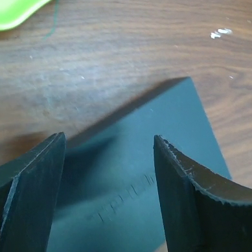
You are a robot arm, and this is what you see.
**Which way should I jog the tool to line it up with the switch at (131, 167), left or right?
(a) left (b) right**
(b) right

